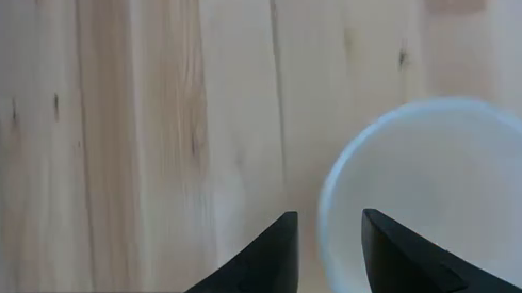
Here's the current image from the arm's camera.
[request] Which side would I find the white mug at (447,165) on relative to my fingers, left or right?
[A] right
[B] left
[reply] [A]
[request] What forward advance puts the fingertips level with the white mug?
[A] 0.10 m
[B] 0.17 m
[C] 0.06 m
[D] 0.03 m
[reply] [A]
